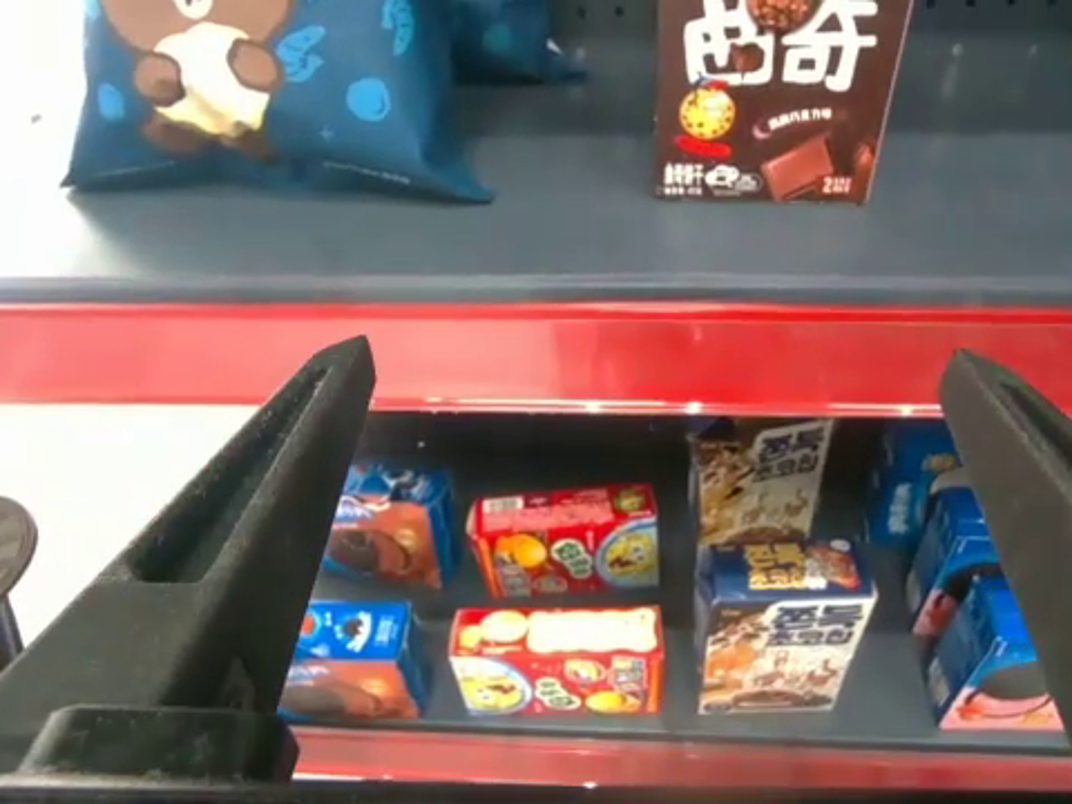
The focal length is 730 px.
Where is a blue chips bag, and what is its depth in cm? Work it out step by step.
Location: (273, 92)
Edge pixels: (88, 89), (448, 100)
Apparent size = √((448 − 88)² + (100 − 89)²) = 360 px
Physical size ≈ 15.2 cm
Distance = focal length × physical size / apparent size = 730 × 15.2 / 360 = 30.8 cm
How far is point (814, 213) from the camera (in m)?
0.31
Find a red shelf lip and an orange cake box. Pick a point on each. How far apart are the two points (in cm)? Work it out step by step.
Red shelf lip: pixel (635, 356), depth ≈ 27.7 cm
Orange cake box: pixel (541, 659), depth ≈ 52.6 cm
Offset across the image ≈ 20.7 cm
Depth offset = 52.6 − 27.7 = 24.9 cm
Distance = √(offset across the image² + depth offset²) = √(20.7² + 24.9²) = 32.4 cm
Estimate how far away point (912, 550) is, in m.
0.66
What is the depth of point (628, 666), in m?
0.53
